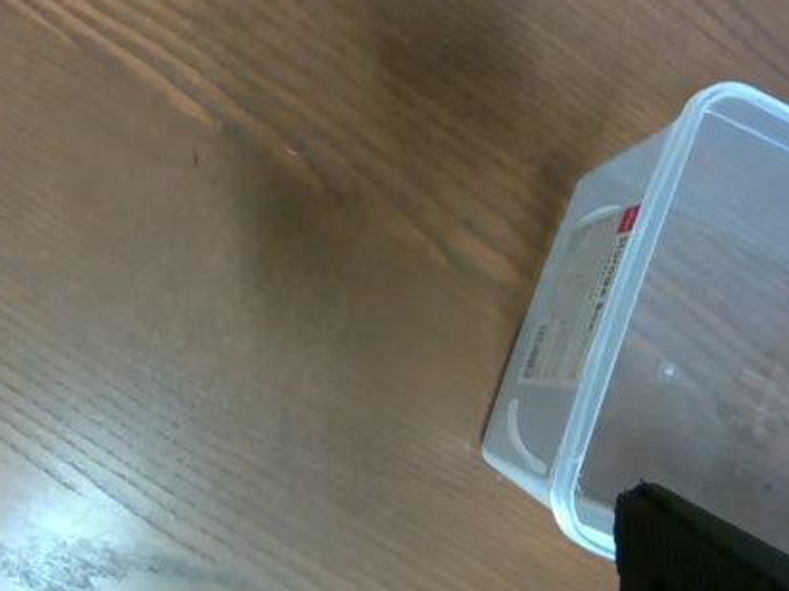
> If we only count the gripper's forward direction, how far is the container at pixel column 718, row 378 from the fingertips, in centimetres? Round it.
around 21 cm
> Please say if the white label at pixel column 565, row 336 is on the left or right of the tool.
right
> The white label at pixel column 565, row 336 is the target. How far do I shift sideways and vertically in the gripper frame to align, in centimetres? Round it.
right by 10 cm; down by 6 cm
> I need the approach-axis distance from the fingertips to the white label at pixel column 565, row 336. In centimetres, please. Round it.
around 15 cm
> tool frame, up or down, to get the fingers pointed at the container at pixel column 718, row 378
down
